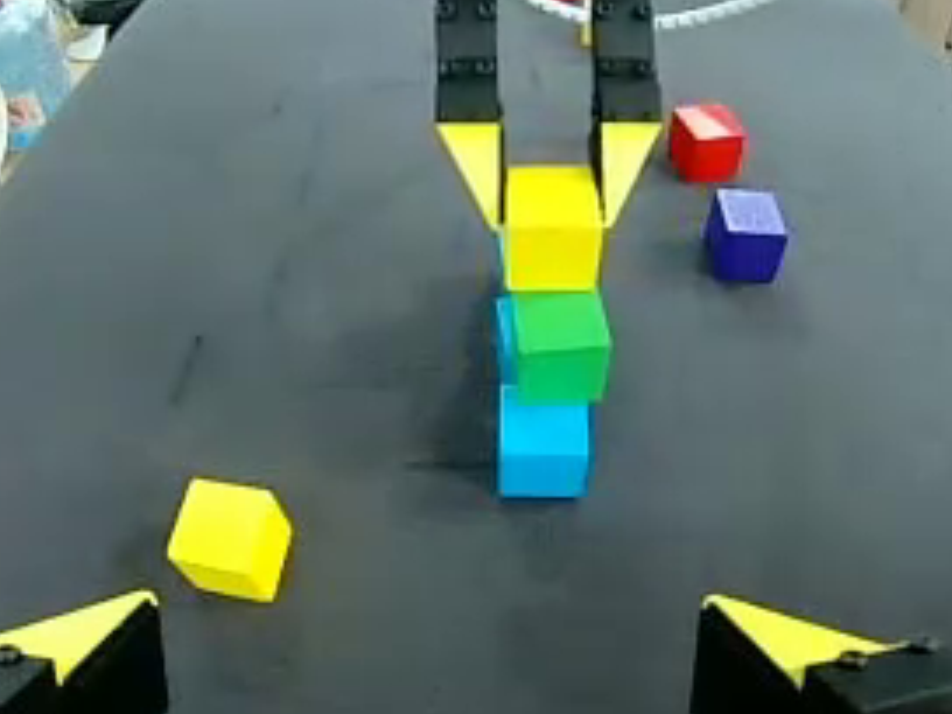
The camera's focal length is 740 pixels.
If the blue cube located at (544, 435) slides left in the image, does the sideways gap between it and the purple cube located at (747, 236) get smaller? No.
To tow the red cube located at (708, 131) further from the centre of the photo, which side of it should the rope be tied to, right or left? Right.
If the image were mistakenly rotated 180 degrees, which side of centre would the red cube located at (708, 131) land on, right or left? Left.
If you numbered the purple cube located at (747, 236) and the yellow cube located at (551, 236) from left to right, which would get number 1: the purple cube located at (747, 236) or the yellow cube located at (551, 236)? The yellow cube.
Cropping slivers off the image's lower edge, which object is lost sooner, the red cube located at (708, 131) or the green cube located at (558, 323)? The green cube.
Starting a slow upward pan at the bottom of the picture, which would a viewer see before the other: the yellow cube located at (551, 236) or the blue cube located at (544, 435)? The blue cube.
